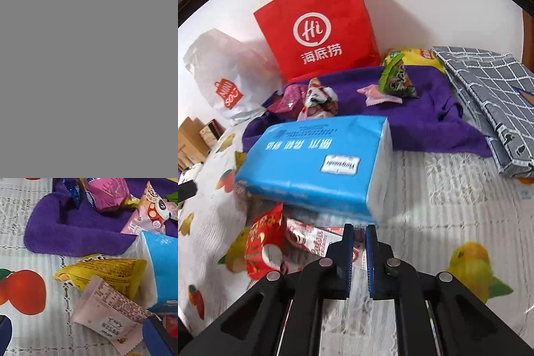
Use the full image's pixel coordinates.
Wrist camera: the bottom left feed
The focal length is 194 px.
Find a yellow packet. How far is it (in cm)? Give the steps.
Position in the image: (106, 271)
Opposite edges: (65, 266), (141, 280)
Span in the image = √((141 - 65)² + (280 - 266)²) = 77 px
Real span ≈ 7.6 cm
Distance from the camera = focal length × real span / span in the image = 194 × 7.6 / 77 = 19.1 cm
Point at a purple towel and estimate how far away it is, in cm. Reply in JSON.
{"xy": [74, 233], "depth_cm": 21.0}
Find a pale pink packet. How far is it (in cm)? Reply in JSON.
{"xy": [109, 315], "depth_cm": 17.1}
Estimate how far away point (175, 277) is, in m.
0.173
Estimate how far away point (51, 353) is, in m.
0.166
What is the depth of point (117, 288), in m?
0.178
